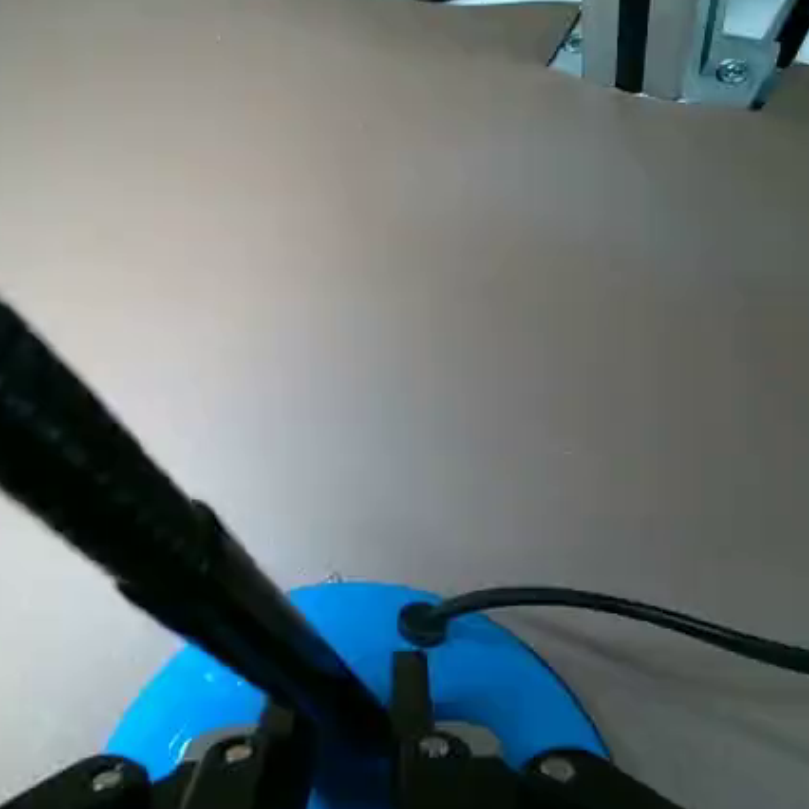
the black gooseneck seen at (217,587) relative to gripper (millimetres; count right and down and forward as positive) = -9, -49, -79
